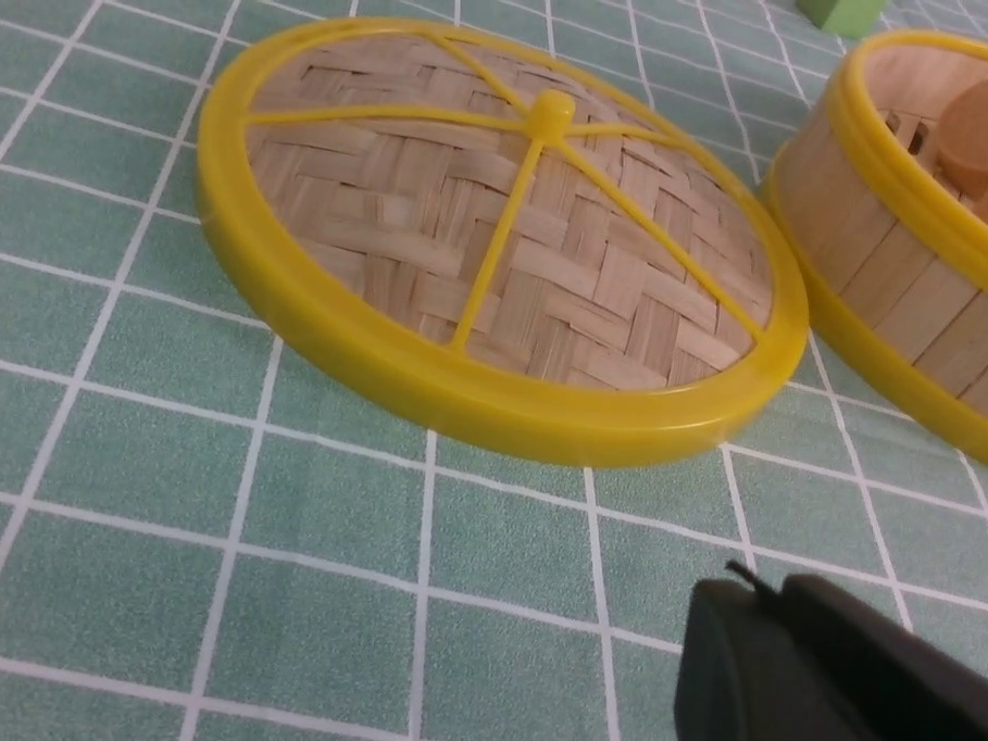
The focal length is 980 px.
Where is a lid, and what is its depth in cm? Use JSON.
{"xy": [455, 197], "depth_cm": 30.6}
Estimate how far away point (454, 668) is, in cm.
22.8
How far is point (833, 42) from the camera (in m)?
0.593
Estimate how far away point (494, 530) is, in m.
0.259
